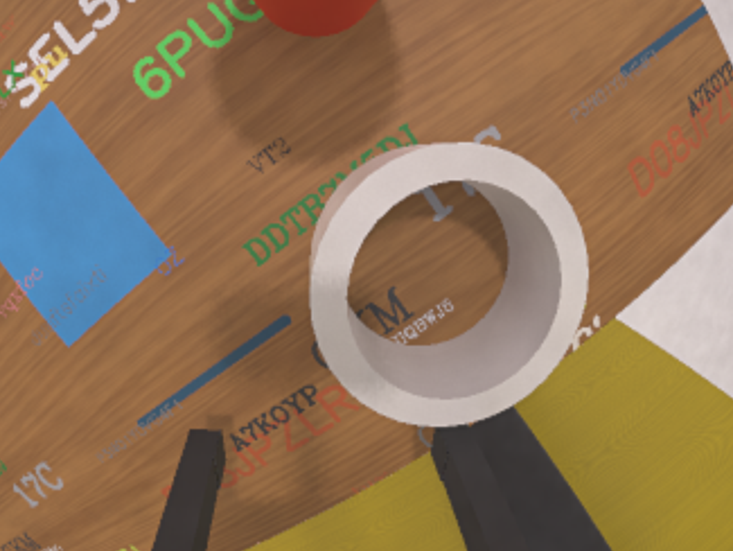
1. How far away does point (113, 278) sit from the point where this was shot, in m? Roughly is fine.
Point (113, 278) is at a depth of 0.18 m.
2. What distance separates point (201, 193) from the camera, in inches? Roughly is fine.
In camera coordinates, point (201, 193) has a depth of 7 in.
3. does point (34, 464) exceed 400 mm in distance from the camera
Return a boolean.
false
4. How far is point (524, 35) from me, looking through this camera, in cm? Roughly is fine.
Along the camera's viewing axis, point (524, 35) is 18 cm out.
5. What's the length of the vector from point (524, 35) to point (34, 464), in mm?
The 3D distance between point (524, 35) and point (34, 464) comes to 337 mm.
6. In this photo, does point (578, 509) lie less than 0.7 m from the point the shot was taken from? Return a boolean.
true
